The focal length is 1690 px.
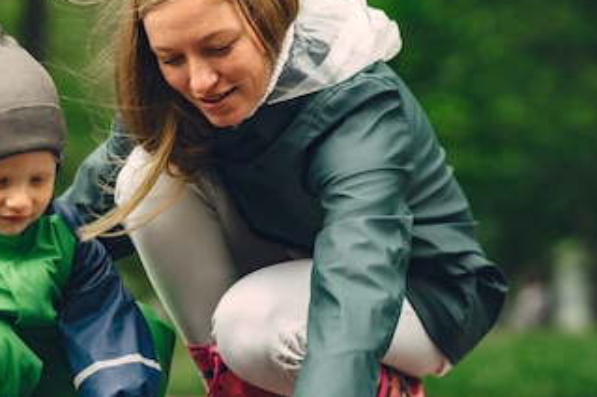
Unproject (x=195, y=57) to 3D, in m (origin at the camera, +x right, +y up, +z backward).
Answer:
(-0.18, 0.25, -3.04)

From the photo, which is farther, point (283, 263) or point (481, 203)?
point (481, 203)

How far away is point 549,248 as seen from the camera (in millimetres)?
27374

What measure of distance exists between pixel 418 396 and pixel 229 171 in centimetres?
62

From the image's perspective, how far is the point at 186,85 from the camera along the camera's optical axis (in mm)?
3094

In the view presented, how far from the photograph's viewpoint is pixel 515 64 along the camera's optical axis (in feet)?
72.7

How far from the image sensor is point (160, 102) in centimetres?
329

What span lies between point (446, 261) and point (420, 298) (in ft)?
0.31

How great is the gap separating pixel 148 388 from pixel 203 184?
47cm

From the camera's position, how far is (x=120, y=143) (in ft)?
11.9

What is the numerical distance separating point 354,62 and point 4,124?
677 mm

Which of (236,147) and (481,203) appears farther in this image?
(481,203)

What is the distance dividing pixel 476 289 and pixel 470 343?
0.12 m

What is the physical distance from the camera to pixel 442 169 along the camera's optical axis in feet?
11.5

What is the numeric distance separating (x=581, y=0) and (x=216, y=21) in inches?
731

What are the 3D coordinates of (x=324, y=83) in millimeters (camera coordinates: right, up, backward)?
(49, 215, -3182)

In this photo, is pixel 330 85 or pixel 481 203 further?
pixel 481 203

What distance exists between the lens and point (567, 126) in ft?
74.6

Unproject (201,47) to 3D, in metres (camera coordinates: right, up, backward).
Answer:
(-0.17, 0.27, -3.04)

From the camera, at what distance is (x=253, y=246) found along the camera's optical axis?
363cm

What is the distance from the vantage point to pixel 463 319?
11.4ft
